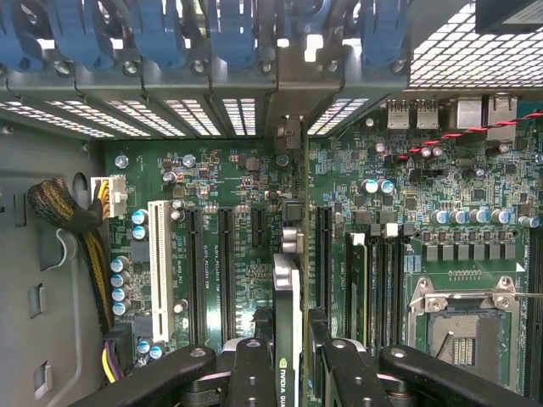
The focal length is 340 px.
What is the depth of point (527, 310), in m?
0.223
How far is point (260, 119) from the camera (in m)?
0.152
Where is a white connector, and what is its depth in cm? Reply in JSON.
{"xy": [157, 208], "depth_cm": 19.8}
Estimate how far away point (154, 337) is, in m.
0.201
